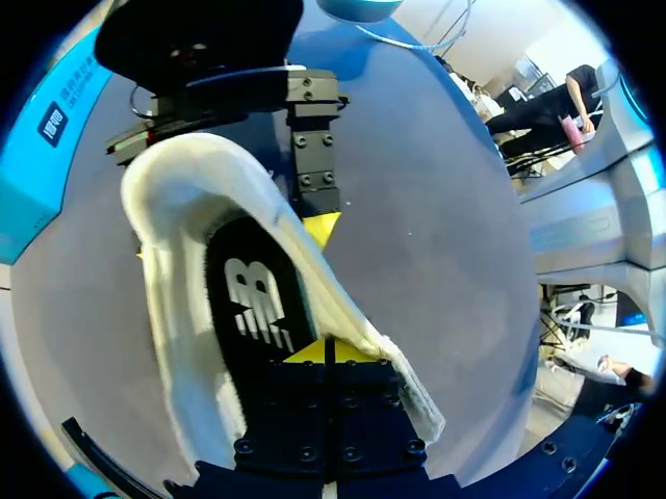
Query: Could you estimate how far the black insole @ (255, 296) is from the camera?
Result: Approximately 4.5 inches.
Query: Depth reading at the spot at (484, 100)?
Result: Approximately 51.9 inches.
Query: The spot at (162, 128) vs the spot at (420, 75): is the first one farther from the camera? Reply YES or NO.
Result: NO.
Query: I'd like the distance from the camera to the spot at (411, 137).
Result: Approximately 8.3 inches.
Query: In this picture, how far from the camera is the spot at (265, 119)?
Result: Approximately 6.8 inches.
